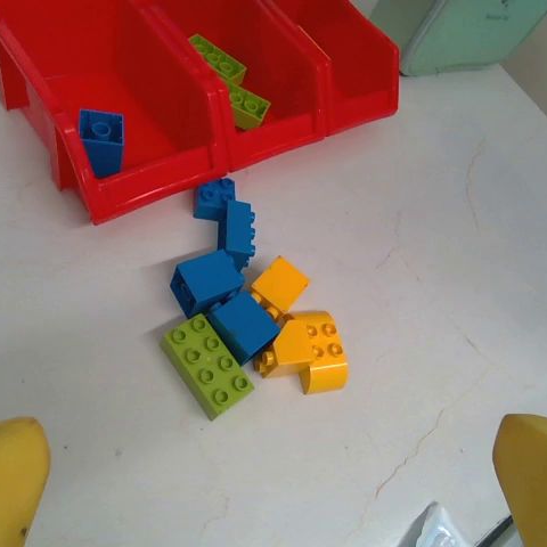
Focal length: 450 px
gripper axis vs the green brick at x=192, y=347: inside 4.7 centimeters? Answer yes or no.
No
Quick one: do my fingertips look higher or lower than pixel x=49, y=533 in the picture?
Higher
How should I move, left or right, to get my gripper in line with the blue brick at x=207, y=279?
Left
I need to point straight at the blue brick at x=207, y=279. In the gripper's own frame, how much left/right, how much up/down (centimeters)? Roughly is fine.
Left 4 centimeters and down 7 centimeters
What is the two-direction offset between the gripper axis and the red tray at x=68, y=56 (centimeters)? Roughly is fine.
Left 17 centimeters and up 7 centimeters
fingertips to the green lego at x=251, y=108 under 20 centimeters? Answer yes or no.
No
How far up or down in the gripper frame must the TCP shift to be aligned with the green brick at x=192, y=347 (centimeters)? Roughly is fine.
Down 10 centimeters
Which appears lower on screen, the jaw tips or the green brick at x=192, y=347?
The jaw tips
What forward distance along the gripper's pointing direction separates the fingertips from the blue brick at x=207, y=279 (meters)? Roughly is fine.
Around 0.21 meters
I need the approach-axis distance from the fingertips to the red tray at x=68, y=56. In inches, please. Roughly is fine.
Around 14 inches
